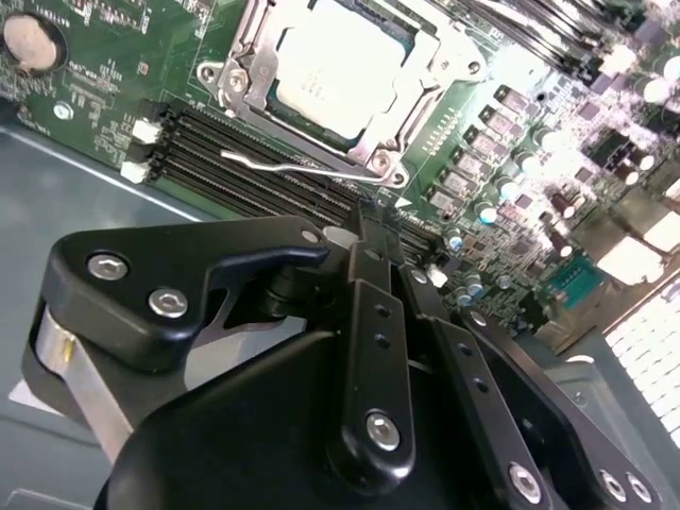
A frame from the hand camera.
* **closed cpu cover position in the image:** (409, 98)
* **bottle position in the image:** Not visible.
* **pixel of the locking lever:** (292, 169)
